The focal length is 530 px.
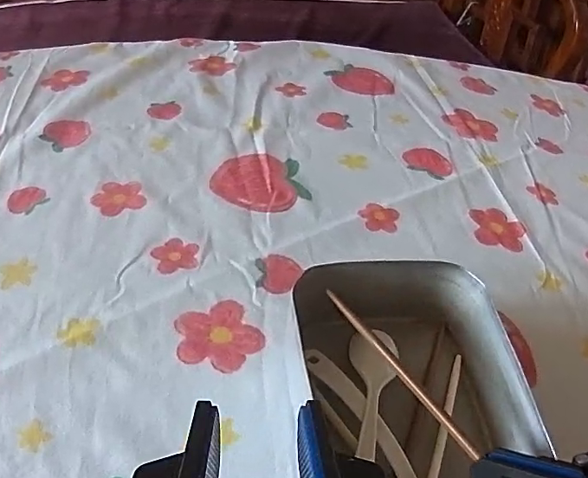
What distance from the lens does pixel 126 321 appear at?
0.32m

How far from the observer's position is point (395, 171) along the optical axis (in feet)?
1.58

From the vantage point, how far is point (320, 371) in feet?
0.97

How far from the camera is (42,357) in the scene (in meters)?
0.29

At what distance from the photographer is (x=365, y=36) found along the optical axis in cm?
102.6

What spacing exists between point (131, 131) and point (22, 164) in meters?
0.11

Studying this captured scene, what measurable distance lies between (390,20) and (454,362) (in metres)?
0.97

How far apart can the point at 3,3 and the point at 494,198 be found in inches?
47.34

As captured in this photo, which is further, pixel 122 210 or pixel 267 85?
pixel 267 85

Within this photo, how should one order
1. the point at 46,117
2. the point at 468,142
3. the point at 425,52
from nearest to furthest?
the point at 46,117 < the point at 468,142 < the point at 425,52

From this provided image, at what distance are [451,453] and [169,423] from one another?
164mm

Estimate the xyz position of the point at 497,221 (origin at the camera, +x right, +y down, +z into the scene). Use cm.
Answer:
(18.1, -1.8, 45.1)

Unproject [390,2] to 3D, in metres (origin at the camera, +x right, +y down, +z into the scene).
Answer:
(0.248, -0.598, 1.236)

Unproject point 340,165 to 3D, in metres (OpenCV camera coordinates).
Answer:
(0.042, -0.066, 0.478)

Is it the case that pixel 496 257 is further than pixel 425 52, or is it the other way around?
pixel 425 52

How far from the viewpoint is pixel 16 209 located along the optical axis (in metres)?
0.39

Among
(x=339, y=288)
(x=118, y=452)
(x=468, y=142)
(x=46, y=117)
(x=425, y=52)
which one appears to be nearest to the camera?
(x=118, y=452)

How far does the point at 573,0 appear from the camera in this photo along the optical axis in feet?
2.49

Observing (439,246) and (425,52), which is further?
(425,52)

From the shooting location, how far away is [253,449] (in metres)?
0.27

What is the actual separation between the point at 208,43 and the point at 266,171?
285mm

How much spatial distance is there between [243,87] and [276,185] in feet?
0.58

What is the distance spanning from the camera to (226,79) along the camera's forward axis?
57.6 cm
